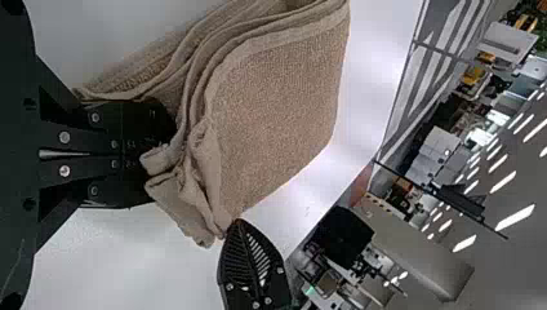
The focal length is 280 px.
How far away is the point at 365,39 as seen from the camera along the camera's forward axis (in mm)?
360

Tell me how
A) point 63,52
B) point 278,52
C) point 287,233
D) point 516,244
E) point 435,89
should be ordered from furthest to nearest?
point 435,89
point 516,244
point 287,233
point 278,52
point 63,52

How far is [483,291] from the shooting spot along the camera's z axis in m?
4.010

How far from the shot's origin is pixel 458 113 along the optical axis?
8226 millimetres

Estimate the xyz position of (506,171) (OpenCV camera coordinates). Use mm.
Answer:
(5101, 376, 6059)

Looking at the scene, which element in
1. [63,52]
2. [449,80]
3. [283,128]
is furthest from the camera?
[449,80]

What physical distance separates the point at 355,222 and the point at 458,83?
6.159 metres

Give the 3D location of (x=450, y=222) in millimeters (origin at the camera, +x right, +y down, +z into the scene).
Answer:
(4017, 1560, 6279)

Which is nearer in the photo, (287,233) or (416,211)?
(287,233)

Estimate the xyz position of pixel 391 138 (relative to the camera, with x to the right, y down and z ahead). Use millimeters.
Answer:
(2326, -298, 5499)

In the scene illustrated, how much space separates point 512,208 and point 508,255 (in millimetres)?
1162

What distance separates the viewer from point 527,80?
780.0 cm

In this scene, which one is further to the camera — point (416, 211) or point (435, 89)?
point (416, 211)

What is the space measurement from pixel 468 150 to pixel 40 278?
31.528 feet

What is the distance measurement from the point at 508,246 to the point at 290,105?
18.481 ft

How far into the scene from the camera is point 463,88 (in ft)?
25.425

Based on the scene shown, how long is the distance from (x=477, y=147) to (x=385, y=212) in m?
4.235

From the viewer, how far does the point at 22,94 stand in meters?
0.086

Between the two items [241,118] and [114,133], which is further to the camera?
[241,118]

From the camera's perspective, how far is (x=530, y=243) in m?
3.966

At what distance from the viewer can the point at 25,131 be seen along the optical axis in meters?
0.088

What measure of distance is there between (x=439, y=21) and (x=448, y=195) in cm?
243.9

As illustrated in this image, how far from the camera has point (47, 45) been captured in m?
0.126
